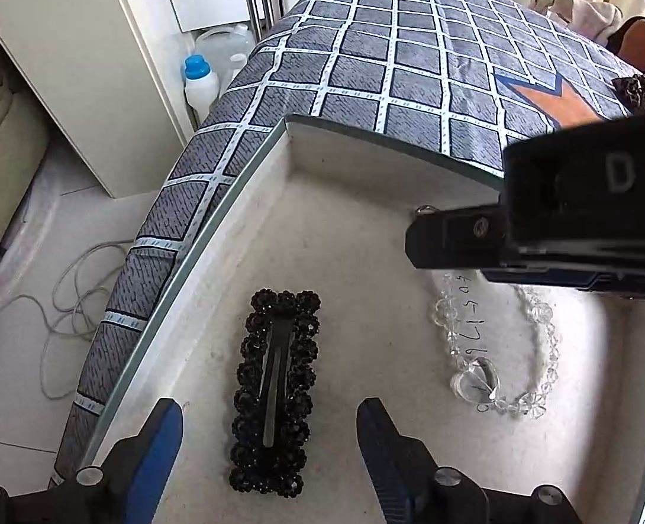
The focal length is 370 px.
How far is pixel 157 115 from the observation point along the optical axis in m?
0.674

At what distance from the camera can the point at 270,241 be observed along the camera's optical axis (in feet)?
0.545

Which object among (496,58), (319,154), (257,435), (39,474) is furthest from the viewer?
(39,474)

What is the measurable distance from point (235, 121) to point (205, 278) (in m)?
0.116

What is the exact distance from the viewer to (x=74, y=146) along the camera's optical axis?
683mm

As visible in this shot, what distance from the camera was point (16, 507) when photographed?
0.046 metres

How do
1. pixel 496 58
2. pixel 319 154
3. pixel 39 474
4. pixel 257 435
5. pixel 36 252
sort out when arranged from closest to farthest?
pixel 257 435
pixel 319 154
pixel 496 58
pixel 39 474
pixel 36 252

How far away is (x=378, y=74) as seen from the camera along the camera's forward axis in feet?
0.737

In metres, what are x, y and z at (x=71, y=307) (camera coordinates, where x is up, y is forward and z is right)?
(-0.096, 0.728, -0.603)

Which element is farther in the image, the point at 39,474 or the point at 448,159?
the point at 39,474

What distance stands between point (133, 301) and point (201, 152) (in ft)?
0.315

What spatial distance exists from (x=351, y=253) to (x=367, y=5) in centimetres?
28.9

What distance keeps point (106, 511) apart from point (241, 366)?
7.9 cm

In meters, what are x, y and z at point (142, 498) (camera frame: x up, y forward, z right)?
(-0.055, 0.064, -0.041)

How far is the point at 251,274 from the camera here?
0.158m

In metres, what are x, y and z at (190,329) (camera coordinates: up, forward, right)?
(-0.026, 0.137, -0.052)

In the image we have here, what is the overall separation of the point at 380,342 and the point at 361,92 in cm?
15.9

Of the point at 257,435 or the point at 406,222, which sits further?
the point at 406,222

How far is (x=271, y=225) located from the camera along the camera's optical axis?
170 mm

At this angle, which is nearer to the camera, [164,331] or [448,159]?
[164,331]

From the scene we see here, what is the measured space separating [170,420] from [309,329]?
0.063 meters

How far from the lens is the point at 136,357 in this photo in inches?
4.36

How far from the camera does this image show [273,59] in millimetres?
235
